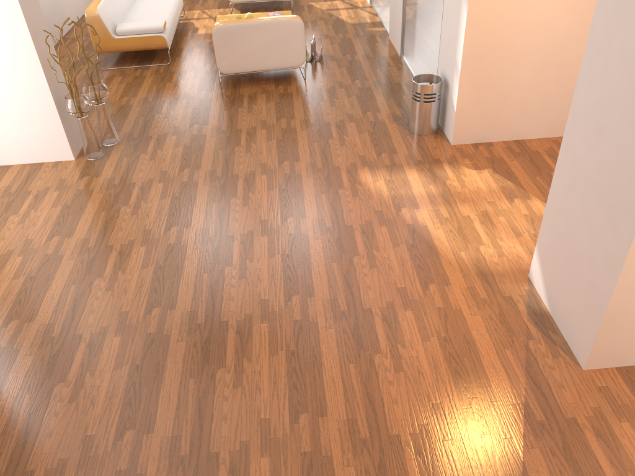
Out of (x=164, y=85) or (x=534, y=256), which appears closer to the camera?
(x=534, y=256)

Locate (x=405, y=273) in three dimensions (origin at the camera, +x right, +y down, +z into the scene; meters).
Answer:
(0.53, 0.21, 3.31)

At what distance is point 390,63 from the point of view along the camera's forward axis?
20.0 feet

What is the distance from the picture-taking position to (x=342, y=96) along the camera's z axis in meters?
5.43

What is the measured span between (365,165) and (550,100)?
5.13ft

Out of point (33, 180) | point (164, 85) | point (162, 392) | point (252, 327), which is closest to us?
point (162, 392)

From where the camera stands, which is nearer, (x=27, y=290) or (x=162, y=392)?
(x=162, y=392)

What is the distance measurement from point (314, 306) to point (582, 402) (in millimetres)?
1421

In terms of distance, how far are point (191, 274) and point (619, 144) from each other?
7.83 ft

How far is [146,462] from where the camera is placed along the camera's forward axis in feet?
7.86

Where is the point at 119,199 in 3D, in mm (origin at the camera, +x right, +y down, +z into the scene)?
(-1478, -285, 4104)

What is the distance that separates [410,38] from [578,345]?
4027 mm

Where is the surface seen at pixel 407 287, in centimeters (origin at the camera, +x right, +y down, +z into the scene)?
(53, 29, 321)

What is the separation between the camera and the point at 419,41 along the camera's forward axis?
17.7 ft

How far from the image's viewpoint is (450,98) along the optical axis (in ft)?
14.7

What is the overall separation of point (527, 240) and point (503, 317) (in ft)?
2.44

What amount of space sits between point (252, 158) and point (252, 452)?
8.72 ft

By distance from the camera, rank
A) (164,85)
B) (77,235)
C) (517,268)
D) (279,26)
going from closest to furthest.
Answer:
(517,268) → (77,235) → (279,26) → (164,85)

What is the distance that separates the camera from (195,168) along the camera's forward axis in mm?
4424

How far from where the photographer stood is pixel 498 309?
3034 millimetres

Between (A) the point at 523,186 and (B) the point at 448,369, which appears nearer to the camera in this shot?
(B) the point at 448,369

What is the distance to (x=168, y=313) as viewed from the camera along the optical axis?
3126 mm

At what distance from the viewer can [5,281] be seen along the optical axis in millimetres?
3411
